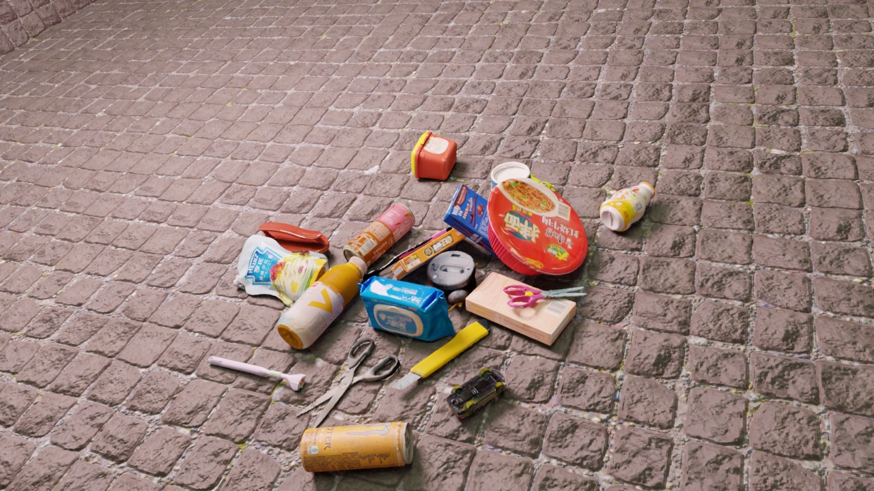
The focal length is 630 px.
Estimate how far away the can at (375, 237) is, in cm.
117.4
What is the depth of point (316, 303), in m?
1.03
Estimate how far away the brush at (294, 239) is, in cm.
119.7
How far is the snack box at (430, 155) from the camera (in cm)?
132.3
